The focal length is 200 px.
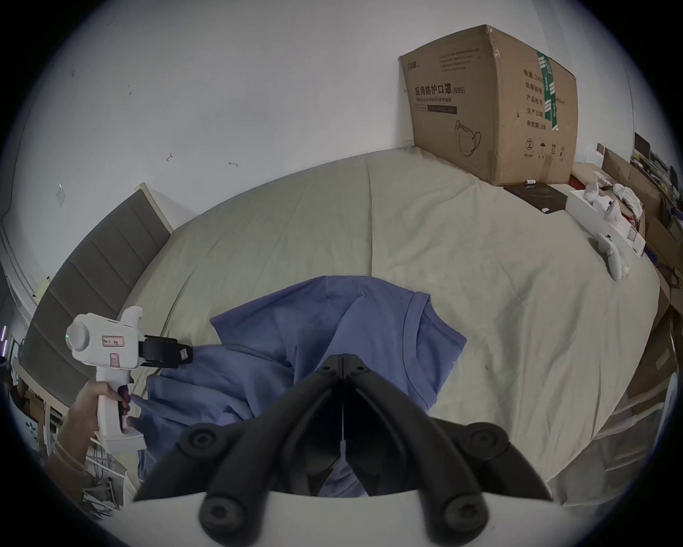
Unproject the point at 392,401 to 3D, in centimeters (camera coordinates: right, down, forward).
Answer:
(1.9, 4.8, 6.5)

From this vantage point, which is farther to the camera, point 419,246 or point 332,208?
point 332,208

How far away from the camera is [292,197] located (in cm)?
64.1

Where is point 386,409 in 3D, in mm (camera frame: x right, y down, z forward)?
(16, 49, 61)

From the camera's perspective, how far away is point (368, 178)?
0.610 metres

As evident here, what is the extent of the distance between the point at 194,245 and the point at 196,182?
0.510 m

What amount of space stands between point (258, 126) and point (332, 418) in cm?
106.9

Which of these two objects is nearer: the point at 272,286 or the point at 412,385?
the point at 412,385

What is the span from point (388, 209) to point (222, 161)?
89.7 cm

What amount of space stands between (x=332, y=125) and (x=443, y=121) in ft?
1.637

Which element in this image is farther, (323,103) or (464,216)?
(323,103)

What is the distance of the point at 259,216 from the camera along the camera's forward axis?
0.598 metres

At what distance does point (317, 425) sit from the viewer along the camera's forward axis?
65 millimetres

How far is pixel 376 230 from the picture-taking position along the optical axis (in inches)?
15.50

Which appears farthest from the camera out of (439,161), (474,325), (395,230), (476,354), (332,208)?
(439,161)

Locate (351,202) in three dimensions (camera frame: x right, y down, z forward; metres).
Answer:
(0.026, -0.187, 0.508)

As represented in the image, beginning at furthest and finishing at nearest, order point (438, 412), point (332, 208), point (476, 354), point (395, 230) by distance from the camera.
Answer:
point (332, 208)
point (395, 230)
point (476, 354)
point (438, 412)

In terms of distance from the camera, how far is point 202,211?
0.953 m

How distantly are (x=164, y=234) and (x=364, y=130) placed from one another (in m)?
1.244

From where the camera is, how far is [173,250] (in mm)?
677

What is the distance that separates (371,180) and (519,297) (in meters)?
0.525

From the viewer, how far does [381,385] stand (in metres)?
0.075

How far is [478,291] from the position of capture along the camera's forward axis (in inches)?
9.67
